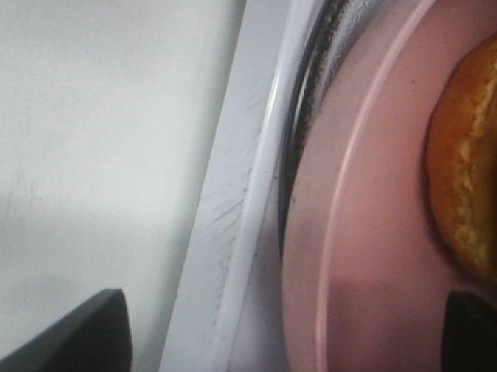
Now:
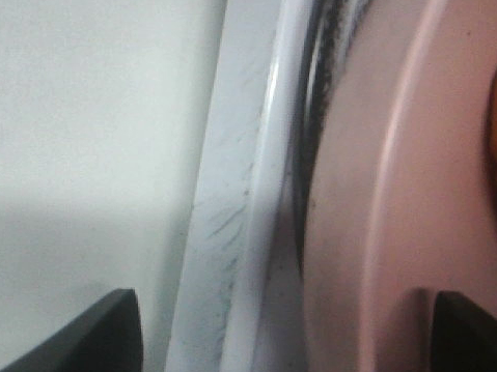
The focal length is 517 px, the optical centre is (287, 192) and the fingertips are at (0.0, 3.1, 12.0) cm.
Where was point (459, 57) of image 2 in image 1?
[405, 100]
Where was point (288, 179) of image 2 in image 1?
[275, 183]
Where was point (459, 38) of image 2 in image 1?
[406, 85]
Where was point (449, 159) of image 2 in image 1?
[394, 174]
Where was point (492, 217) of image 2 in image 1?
[424, 219]
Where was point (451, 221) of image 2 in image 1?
[393, 220]
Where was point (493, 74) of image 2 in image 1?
[430, 113]
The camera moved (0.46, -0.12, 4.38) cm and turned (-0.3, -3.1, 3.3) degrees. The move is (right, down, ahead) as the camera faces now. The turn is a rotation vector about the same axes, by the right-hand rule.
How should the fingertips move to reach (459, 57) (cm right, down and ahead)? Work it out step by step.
In image 1: (405, 100)
Lens distortion: small
Without the rotation = (405, 100) rotated by (0.3, 3.1, -3.3) degrees = (429, 88)
Disparity in y = 88 - 57 = 31 px
Pixels from centre = 88 - 192 = -104 px
Depth = (focal length · move down - pixels from centre · move ahead) / disparity = (517 · (-0.12) - (-104) · 4.38) / 31 = (-62.04 - (-455.52)) / 31 = 393.48 / 31 = 12.7 cm
Right of the camera = (x - centre x) · depth / focal length = (459 - 287) · 12.7 / 517 = 4.2 cm
Down from the camera = (y - centre y) · depth / focal length = (57 - 192) · 12.7 / 517 = -3.3 cm
Offset = (right, down, depth) - fingertips = (4.2, -3.3, 12.7) - (0.0, 3.1, 12.0) = (4.2, -6.4, 0.7) cm
Would the fingertips close on that exact spot? no
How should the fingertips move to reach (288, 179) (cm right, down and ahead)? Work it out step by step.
In image 1: (275, 183)
Lens distortion: small
Without the rotation = (275, 183) rotated by (0.3, 3.1, -3.3) degrees = (302, 180)
Disparity in x = 302 - 288 = 14 px
Pixels from centre = 302 - 287 = 15 px
Depth = (focal length · move right - pixels from centre · move ahead) / disparity = (517 · 0.46 - 15 · 4.38) / 14 = (237.82 - 65.7) / 14 = 172.12 / 14 = 12.3 cm
Right of the camera = (x - centre x) · depth / focal length = (288 - 287) · 12.3 / 517 = 0.0 cm
Down from the camera = (y - centre y) · depth / focal length = (179 - 192) · 12.3 / 517 = -0.3 cm
Offset = (right, down, depth) - fingertips = (0.0, -0.3, 12.3) - (0.0, 3.1, 12.0) = (0.0, -3.4, 0.3) cm
Would the fingertips close on that exact spot? no
